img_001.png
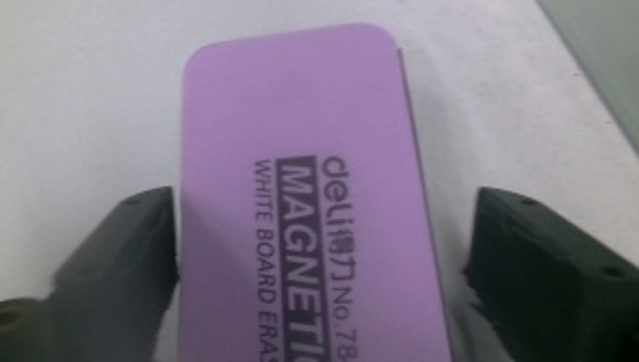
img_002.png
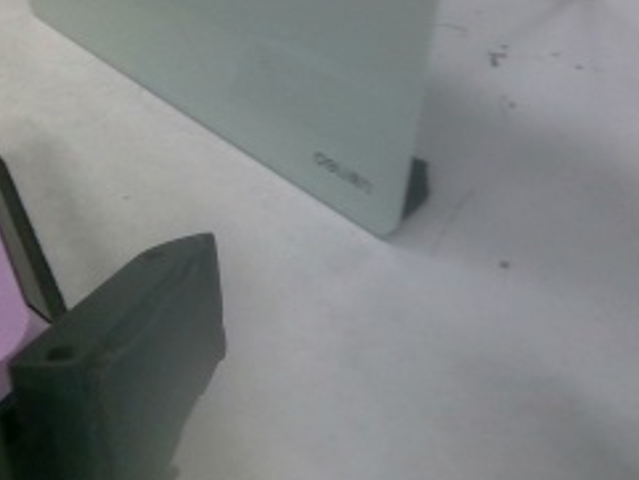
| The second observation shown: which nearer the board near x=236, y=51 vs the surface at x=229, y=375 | surface at x=229, y=375 |
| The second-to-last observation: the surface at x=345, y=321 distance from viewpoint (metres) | 0.09 |
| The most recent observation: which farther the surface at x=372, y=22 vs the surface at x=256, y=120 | surface at x=256, y=120 |
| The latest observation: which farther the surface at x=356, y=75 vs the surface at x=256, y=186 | surface at x=256, y=186 |
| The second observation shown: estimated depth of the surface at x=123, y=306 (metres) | 0.08 |
